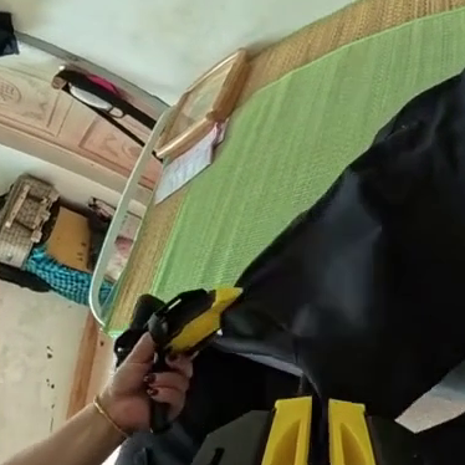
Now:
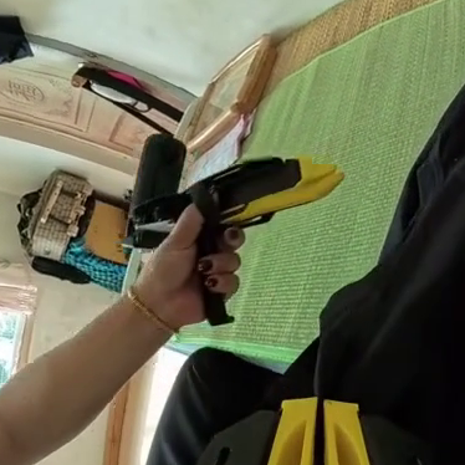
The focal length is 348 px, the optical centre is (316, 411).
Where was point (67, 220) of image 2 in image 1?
[32, 226]
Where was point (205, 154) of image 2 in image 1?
[176, 160]
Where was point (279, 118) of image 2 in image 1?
[251, 127]
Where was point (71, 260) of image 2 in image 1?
[32, 267]
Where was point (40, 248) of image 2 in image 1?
[2, 253]
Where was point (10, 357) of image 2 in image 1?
out of view
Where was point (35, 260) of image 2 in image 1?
out of view
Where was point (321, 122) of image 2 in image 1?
[292, 131]
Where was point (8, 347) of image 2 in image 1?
out of view
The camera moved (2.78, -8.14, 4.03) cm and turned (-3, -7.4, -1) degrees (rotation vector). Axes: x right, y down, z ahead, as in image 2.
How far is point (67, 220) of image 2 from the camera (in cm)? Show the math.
In image 1: (32, 226)
Lens distortion: too large to triangulate
Depth ≈ 190.2 cm
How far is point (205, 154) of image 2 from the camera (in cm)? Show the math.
In image 1: (176, 160)
Lens distortion: too large to triangulate
Depth ≈ 97.8 cm
